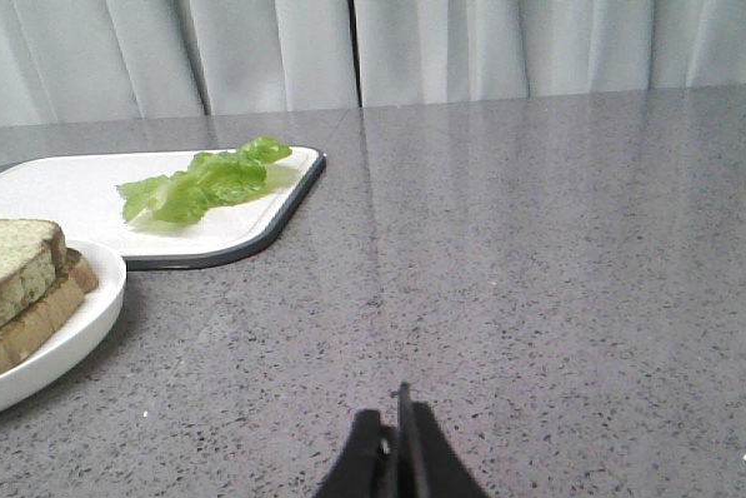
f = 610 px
[request] Is the lettuce at (219,178) sitting left or right of the fingertips?
[reply] Looks like left.
[request] Estimate depth: the lettuce at (219,178). Measure in cm.
[reply] That's 47.0 cm.
[request] Still short of the bread at (41,315) after the jaws advance 42 cm straight ahead?
[reply] No
[request] Do we move right or left to line up with the plate at (71,343)?
[reply] Left!
[request] How far do I shift left or right to line up with the bread at (41,315) in cm?
[reply] I'd say 17.2 cm to the left.
[request] Give the depth of the plate at (71,343) relative to the camera. Measure in cm.
[reply] I'd say 27.5 cm.
